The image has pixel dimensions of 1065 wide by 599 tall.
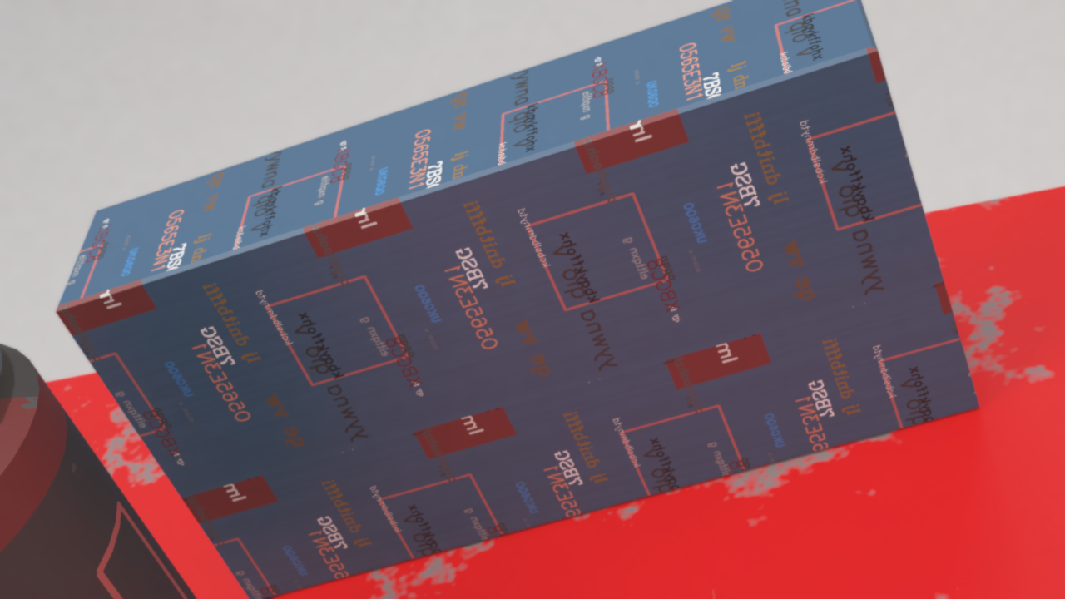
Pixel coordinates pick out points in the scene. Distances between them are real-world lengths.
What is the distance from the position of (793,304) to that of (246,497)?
12.9cm

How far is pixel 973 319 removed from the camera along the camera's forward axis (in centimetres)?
37.9

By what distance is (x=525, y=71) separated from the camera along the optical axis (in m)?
0.349

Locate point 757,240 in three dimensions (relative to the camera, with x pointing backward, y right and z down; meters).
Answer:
(-0.331, 0.044, -0.012)

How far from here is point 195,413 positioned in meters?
0.359

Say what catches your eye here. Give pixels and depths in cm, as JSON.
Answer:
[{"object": "box", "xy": [530, 297], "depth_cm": 34.0}]

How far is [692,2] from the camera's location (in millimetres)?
1921

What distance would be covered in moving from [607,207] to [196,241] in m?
0.085

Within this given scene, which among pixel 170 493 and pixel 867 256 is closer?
pixel 867 256

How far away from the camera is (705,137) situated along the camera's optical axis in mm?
317

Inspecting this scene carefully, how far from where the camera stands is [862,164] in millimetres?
320

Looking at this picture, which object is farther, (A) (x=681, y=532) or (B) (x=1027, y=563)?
(A) (x=681, y=532)

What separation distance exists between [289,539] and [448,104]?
4.21 inches

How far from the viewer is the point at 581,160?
32.0cm

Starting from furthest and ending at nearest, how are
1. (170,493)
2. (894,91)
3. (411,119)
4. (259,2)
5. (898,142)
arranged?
(259,2)
(894,91)
(170,493)
(411,119)
(898,142)

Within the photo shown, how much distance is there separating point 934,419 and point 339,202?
5.31 inches

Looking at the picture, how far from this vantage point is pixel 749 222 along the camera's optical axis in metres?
0.328

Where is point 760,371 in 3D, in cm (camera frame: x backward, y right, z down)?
(-35.0, 4.8, 1.5)
